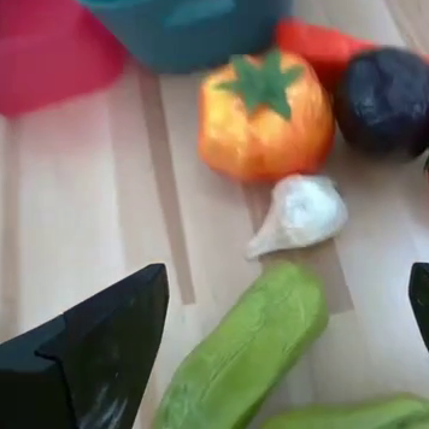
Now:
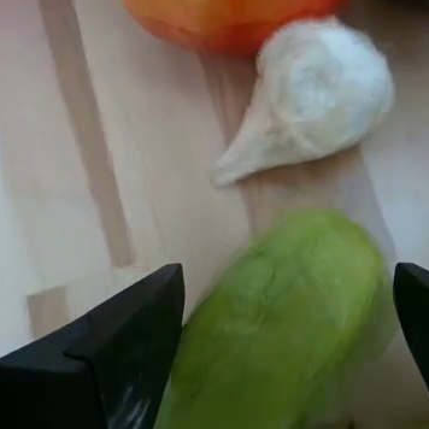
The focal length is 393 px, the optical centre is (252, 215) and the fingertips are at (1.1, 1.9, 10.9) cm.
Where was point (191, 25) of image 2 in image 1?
[236, 172]
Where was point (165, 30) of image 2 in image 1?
[223, 174]
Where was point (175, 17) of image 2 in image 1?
[229, 168]
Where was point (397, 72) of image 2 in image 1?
[352, 202]
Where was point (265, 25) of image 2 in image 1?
[277, 175]
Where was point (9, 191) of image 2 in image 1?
[124, 255]
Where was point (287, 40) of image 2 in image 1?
[285, 185]
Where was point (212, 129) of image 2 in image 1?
[247, 227]
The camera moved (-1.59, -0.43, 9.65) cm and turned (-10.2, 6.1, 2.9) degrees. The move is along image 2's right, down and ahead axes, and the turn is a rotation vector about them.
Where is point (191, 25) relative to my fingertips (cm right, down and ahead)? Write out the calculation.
In image 1: (236, 172)
Lens distortion: small
Without the rotation = (236, 172) rotated by (10.2, -6.1, -2.9) degrees = (188, 100)
Disparity in y = 100 - 25 = 75 px
Pixels from centre = 100 - 215 = -115 px
Depth = (focal length · move down - pixels from centre · move ahead) / disparity = (393 · (-0.43) - (-115) · 9.65) / 75 = (-168.99 - (-1109.75)) / 75 = 940.76 / 75 = 12.5 cm
Right of the camera = (x - centre x) · depth / focal length = (191 - 252) · 12.5 / 393 = -1.9 cm
Down from the camera = (y - centre y) · depth / focal length = (25 - 215) · 12.5 / 393 = -6.0 cm
From the fingertips = (right, down, depth) - fingertips = (-1.9, -6.0, 12.5) - (1.1, 1.9, 10.9) = (-3.0, -7.9, 1.6) cm
Between the fingers? no
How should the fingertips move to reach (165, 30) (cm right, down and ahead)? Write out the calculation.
In image 1: (223, 174)
Lens distortion: small
Without the rotation = (223, 174) rotated by (10.2, -6.1, -2.9) degrees = (175, 103)
Disparity in y = 103 - 30 = 73 px
Pixels from centre = 103 - 215 = -112 px
Depth = (focal length · move down - pixels from centre · move ahead) / disparity = (393 · (-0.43) - (-112) · 9.65) / 73 = (-168.99 - (-1080.8)) / 73 = 911.81 / 73 = 12.5 cm
Right of the camera = (x - centre x) · depth / focal length = (165 - 252) · 12.5 / 393 = -2.8 cm
Down from the camera = (y - centre y) · depth / focal length = (30 - 215) · 12.5 / 393 = -5.9 cm
From the fingertips = (right, down, depth) - fingertips = (-2.8, -5.9, 12.5) - (1.1, 1.9, 10.9) = (-3.9, -7.8, 1.6) cm
Between the fingers? no
